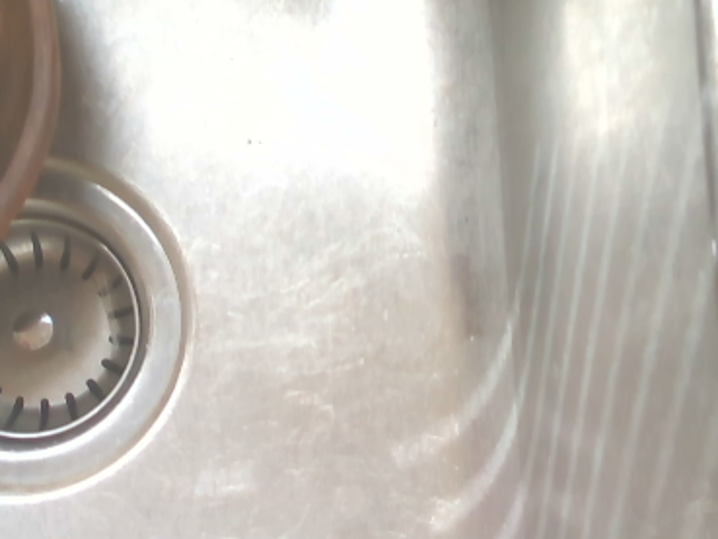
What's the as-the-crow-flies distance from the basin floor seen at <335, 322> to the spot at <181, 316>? 40 millimeters.
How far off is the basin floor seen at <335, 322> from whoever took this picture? 310 millimeters.
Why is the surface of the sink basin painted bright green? The basin is not green; it has a silvery, bare-metal surface.
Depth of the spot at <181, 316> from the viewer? 308 millimeters.
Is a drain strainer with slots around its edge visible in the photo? Yes, a round metal strainer with slots around its edge is visible.
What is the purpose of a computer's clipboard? It temporarily holds copied or cut data so that the data may be pasted elsewhere.
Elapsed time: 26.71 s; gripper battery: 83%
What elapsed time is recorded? 26.71 s
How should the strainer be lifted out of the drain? Grip the central knob and lift straight up.
